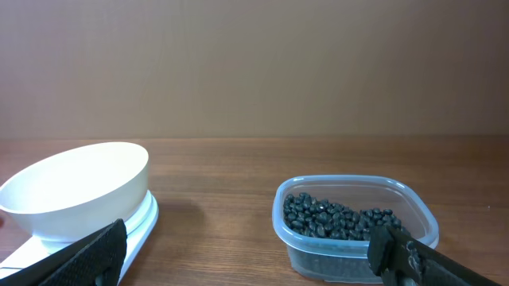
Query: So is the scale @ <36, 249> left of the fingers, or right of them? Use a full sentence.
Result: With respect to the fingers, the scale @ <36, 249> is located on the left.
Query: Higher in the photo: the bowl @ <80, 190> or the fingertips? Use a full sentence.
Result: In the photo, the bowl @ <80, 190> appears higher than the fingertips.
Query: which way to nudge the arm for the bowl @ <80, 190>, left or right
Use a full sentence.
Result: To grasp the bowl @ <80, 190>, the jaws have to slide left.
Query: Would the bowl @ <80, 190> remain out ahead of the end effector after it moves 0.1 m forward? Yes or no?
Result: Yes
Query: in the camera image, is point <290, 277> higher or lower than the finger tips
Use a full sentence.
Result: Point <290, 277> is lower in the camera image.
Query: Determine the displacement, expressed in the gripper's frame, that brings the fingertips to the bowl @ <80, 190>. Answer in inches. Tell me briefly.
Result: Move 9.8 in left, 5.7 in down and 9.1 in forward.
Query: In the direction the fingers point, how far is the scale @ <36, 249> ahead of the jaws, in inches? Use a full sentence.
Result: The forward offset of the scale @ <36, 249> from the gripper's fingertips along the gripper's pointing direction is 6.2 in.
